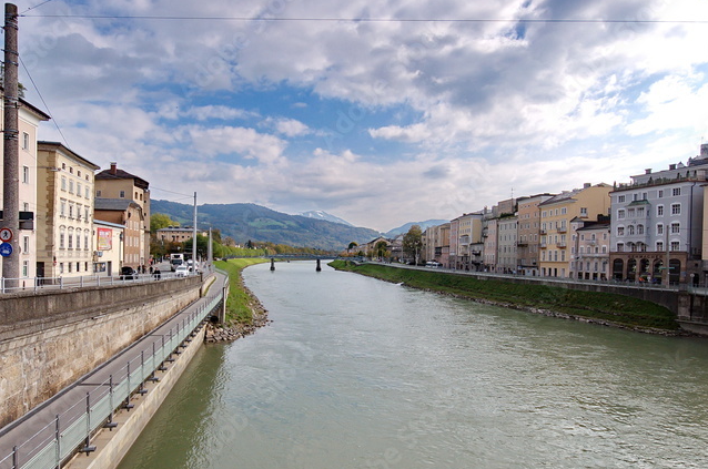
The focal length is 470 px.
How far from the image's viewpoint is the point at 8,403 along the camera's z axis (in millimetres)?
9828

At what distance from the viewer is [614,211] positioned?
60.6 meters

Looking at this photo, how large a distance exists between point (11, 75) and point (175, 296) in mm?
18159

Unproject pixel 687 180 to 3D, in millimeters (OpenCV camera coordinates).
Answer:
(34728, -5461, 53887)

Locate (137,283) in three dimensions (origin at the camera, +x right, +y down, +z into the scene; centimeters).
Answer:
(-984, 224, 2020)

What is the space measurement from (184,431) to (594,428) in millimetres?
13815

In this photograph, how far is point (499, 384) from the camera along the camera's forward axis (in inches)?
853

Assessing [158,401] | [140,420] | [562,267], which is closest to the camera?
[140,420]

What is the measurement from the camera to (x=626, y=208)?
5887cm

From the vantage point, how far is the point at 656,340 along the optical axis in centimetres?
3516

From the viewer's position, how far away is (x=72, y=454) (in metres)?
9.23

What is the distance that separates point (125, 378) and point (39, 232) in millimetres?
21812

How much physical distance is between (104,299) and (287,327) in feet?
64.4

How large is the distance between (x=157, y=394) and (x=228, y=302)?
23322mm

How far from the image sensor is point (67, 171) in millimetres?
31411

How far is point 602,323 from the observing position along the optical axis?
41884mm

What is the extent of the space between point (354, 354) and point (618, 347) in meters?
17.9

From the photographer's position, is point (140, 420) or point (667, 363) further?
point (667, 363)

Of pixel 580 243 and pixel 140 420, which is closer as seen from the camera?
pixel 140 420

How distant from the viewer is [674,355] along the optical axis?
30187mm

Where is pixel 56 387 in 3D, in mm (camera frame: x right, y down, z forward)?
(-8481, 4365, 12333)

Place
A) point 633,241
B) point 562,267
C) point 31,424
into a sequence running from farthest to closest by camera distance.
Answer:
point 562,267
point 633,241
point 31,424

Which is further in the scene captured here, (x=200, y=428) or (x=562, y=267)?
(x=562, y=267)
